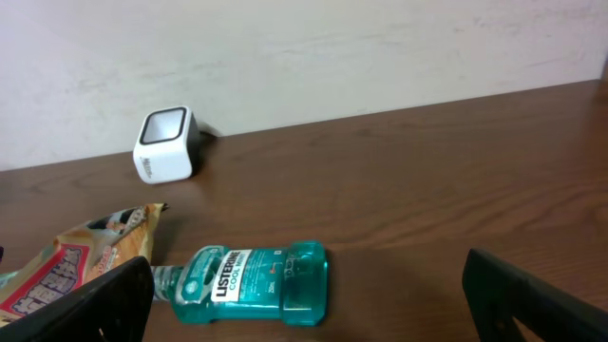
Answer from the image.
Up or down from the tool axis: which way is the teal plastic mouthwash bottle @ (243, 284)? down
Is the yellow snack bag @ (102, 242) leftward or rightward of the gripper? left
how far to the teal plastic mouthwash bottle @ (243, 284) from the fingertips 17.6 cm
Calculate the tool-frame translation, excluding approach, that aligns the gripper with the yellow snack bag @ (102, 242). 19.6 cm to the left / 11.8 cm down
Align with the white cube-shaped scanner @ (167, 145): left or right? left
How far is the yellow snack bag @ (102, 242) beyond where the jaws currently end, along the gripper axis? 16.9 cm
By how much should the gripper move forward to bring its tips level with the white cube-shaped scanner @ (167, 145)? 37.0 cm
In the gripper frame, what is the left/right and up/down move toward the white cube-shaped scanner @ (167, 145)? 20.8 cm to the left / 9.1 cm down
